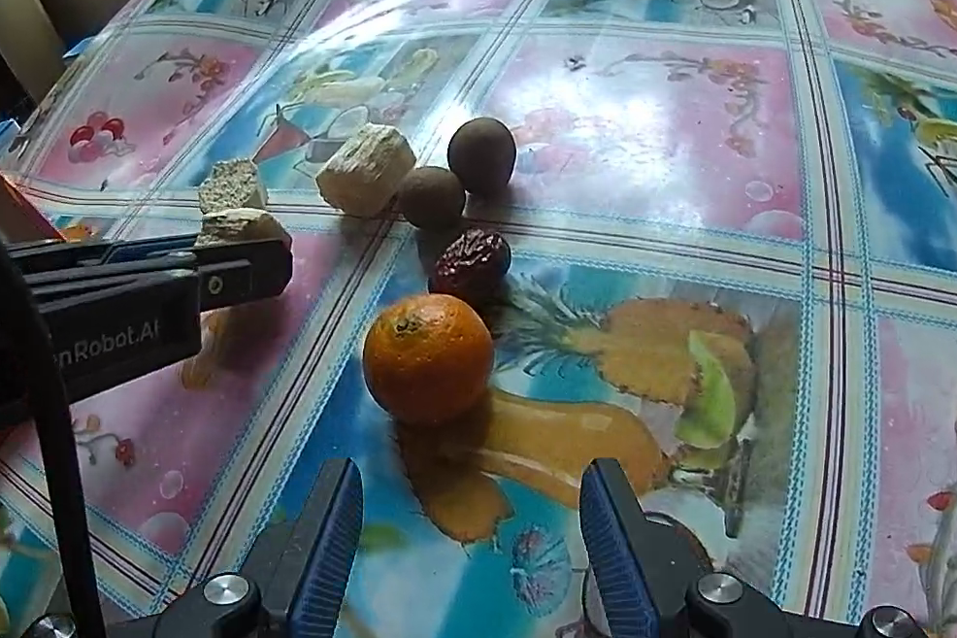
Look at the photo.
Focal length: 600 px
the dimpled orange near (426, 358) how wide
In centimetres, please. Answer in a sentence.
I'd say 3.3cm.
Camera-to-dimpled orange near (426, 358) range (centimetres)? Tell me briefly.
Approximately 14.1cm.
